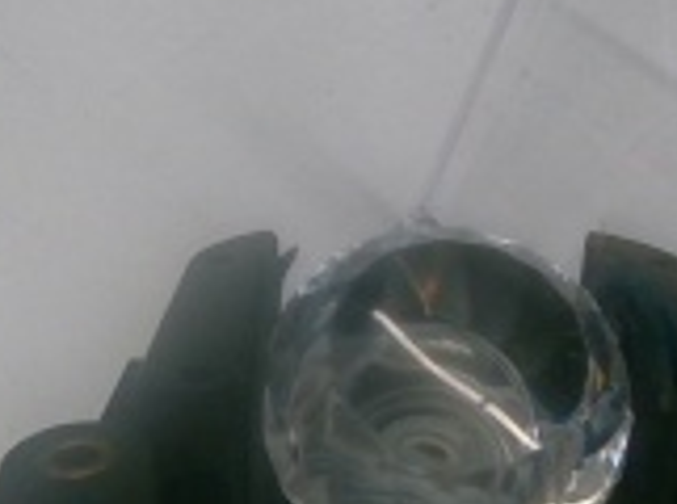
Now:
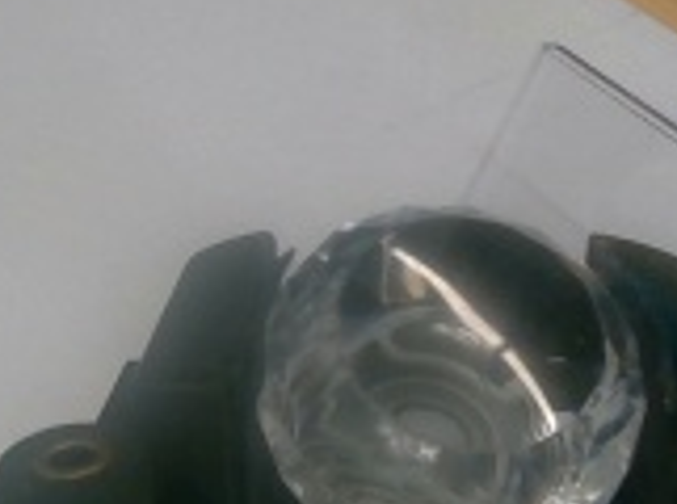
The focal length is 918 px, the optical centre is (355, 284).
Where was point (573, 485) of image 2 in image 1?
moved
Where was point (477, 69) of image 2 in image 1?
out of view
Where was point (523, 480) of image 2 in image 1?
moved
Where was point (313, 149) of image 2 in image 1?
out of view
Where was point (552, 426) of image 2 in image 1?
moved
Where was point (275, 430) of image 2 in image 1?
moved
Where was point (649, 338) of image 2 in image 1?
on the gripper
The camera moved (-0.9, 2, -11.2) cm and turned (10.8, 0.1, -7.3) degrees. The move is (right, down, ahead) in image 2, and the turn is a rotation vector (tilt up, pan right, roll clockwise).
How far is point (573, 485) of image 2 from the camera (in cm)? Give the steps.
Same point in image 1: it moved, so can't triangulate
Depth: about 7.9 cm
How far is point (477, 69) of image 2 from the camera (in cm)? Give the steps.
Same point in image 1: out of view, so can't triangulate
Depth: about 38.3 cm
